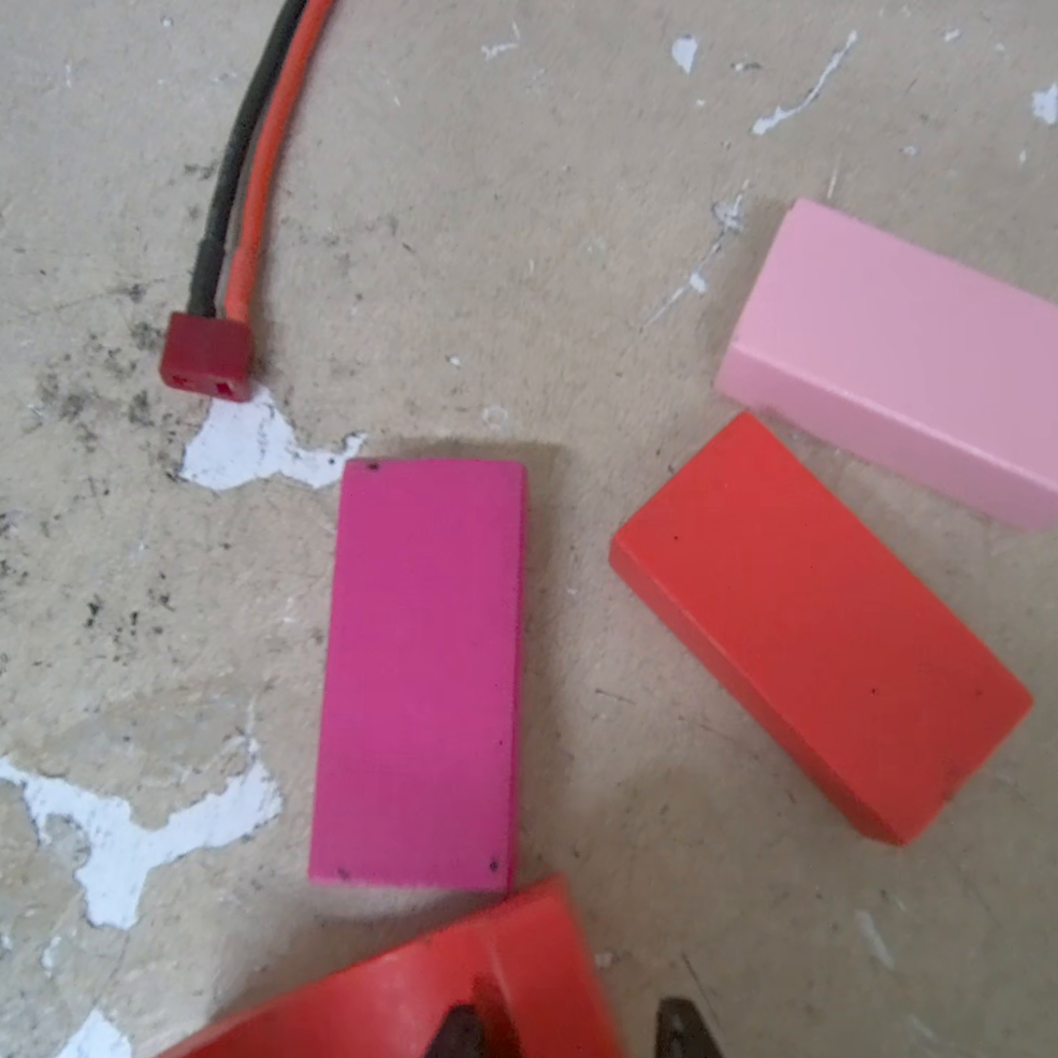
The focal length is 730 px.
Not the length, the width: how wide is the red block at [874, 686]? 3.1 cm.
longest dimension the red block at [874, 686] 5.9 cm.
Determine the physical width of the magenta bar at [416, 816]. 2.9 cm.
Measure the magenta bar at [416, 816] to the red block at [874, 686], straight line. 6.9 cm.
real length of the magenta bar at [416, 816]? 5.9 cm.
